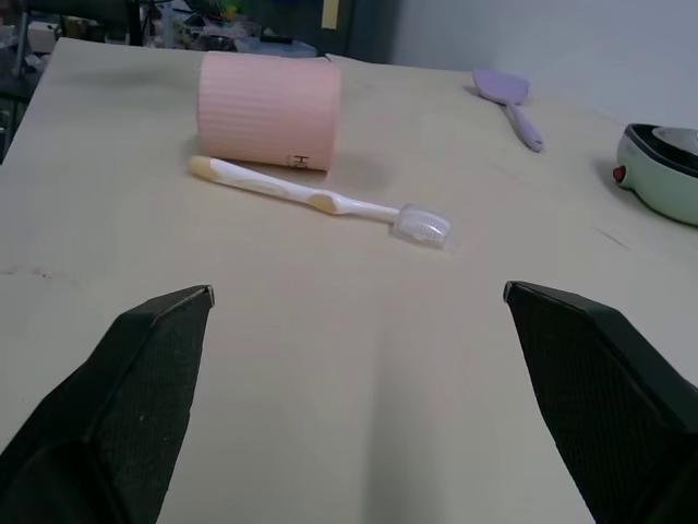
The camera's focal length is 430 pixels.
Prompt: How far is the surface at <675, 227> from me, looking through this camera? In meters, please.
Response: 0.358 meters.

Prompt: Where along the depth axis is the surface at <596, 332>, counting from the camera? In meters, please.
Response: 0.069 meters.

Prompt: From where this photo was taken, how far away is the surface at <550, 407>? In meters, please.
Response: 0.082 meters.

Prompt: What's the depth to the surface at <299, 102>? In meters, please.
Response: 0.292 meters.

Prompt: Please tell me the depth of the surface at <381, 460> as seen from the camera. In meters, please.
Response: 0.149 meters.

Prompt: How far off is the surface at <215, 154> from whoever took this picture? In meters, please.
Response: 0.313 meters.

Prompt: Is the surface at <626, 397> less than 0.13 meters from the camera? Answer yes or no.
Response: Yes.

